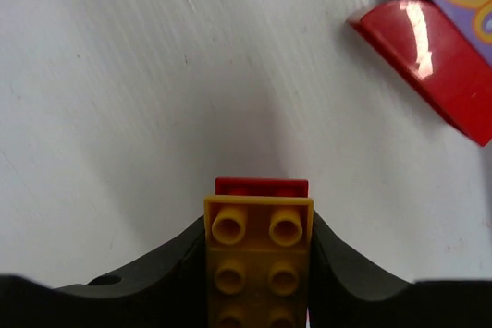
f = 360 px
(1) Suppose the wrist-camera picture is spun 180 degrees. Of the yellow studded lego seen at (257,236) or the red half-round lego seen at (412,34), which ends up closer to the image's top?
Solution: the yellow studded lego
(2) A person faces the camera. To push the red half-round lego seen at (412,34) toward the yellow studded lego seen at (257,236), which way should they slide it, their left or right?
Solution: right
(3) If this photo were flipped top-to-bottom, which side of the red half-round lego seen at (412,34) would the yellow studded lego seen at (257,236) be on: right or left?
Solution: left
